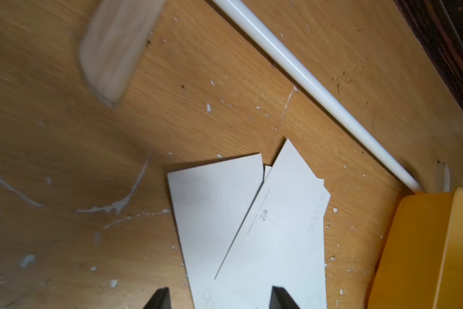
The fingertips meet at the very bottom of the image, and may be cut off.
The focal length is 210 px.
* **side offset from the jaws to the yellow tray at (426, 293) (centimetres; count right as positive):** +23.0
* **the yellow tray approach-axis distance ahead of gripper (centimetres):** 8.6
